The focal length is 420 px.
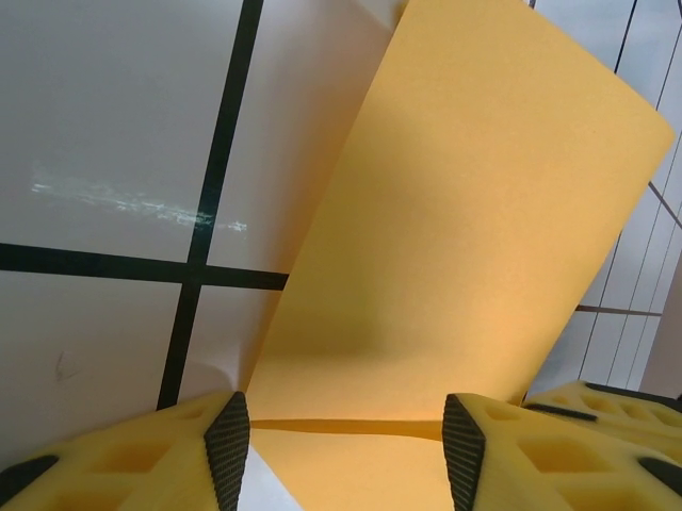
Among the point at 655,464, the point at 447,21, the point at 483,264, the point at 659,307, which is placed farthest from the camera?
the point at 659,307

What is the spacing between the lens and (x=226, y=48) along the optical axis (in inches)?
2.94

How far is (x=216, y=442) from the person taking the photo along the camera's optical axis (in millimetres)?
75

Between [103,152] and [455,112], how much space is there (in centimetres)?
7.4

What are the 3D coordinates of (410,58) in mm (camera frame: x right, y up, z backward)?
(16, 44, -91)

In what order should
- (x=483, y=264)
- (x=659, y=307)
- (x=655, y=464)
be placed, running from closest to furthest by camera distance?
(x=655, y=464)
(x=483, y=264)
(x=659, y=307)

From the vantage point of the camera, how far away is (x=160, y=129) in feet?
0.23

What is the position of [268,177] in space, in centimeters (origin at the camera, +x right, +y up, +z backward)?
(-1.5, 1.7, -8.7)

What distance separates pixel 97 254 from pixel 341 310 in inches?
2.10

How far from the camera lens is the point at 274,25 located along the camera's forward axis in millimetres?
80

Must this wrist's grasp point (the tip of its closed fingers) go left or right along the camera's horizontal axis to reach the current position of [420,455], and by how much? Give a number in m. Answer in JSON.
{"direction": "right", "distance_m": 0.022}

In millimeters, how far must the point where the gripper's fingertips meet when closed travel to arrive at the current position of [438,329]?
34

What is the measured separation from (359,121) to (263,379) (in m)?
0.06

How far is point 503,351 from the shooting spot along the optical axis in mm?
123

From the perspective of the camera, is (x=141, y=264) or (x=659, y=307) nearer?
(x=141, y=264)

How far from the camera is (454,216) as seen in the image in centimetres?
10.5

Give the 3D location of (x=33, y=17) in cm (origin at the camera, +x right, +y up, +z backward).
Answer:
(-4.1, 3.2, -5.6)

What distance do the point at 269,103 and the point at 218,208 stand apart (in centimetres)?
2.3

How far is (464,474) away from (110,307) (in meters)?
0.07

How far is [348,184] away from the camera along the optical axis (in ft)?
0.31

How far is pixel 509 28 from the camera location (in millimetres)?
96

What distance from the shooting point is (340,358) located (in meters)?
0.10

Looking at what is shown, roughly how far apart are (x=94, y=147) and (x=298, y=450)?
8.1 cm

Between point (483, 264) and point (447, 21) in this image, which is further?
point (483, 264)

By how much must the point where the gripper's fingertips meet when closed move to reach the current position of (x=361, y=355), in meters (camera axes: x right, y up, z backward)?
(0.004, 0.010, -0.011)

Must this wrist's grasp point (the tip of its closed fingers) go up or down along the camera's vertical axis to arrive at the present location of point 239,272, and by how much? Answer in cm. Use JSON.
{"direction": "up", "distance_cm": 3.1}

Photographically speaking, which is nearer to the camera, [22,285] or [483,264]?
[22,285]
